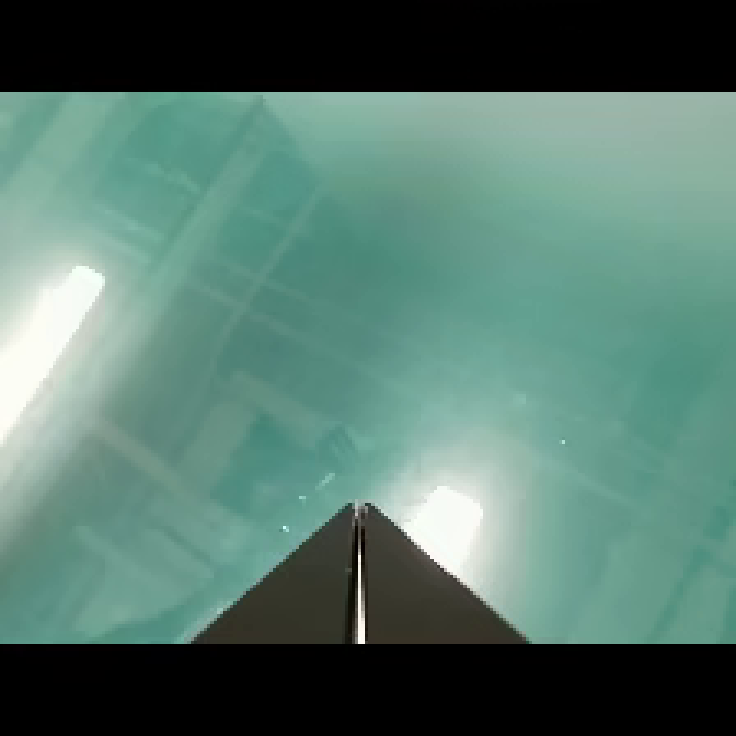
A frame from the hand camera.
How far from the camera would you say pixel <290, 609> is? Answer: Around 11.5 centimetres
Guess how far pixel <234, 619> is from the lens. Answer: Around 11.3 centimetres
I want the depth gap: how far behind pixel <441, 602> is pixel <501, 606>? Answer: Around 29.4 centimetres
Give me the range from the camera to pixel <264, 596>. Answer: Around 12.1 centimetres
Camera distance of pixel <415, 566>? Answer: Around 13.0 centimetres
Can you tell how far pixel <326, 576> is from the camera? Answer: Around 12.8 centimetres
